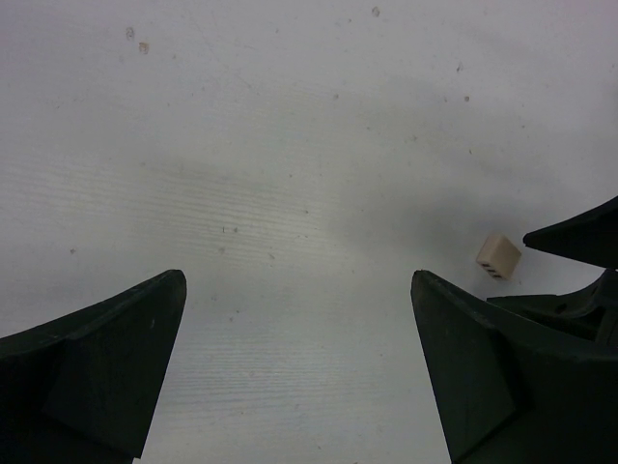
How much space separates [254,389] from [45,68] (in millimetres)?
234

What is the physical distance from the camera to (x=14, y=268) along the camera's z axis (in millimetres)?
205

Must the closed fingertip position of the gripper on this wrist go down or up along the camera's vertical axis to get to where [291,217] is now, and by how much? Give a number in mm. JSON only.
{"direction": "up", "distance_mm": 37}

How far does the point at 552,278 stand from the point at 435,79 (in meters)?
0.226

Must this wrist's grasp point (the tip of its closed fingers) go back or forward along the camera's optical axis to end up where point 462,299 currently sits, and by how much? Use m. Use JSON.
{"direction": "back", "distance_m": 0.045}

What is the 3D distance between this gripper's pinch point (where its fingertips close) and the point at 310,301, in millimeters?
125

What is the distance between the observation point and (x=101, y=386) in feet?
0.328

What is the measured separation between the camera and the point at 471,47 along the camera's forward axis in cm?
34.5

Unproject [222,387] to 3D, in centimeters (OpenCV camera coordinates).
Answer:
(-6.0, 9.9, 24.4)

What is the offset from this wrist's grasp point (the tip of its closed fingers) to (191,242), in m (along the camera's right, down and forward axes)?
(-0.071, -0.020, 0.094)

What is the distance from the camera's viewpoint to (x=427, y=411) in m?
0.304

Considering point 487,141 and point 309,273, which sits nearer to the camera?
point 309,273

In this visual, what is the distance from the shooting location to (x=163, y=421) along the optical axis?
0.230 meters

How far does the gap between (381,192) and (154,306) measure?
208 mm

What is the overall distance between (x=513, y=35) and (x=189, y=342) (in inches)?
15.89

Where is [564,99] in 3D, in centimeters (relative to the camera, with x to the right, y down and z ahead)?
(26.3, -14.3, 39.2)

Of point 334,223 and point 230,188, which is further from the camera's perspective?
point 334,223

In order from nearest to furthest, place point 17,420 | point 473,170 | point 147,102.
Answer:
point 17,420
point 147,102
point 473,170

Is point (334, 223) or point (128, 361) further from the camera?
point (334, 223)

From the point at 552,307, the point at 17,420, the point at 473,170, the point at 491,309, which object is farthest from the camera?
the point at 473,170

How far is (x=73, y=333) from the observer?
3.90 inches

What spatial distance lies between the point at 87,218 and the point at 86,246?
1.6 cm

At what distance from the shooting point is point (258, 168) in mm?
262

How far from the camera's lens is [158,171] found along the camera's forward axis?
236mm

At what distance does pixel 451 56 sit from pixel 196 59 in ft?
0.732

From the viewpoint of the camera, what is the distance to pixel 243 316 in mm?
252

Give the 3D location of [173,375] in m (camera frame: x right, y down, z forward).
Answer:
(-0.089, 0.088, 0.233)
